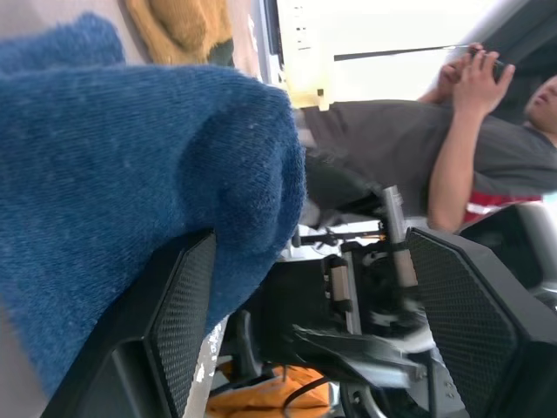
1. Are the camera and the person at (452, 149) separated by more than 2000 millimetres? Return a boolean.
False
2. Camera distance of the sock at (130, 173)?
73 millimetres
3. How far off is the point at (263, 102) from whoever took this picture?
89 millimetres
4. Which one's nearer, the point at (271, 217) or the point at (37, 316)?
The point at (37, 316)
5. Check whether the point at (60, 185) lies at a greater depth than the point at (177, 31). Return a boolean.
False
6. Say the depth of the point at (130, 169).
73 millimetres
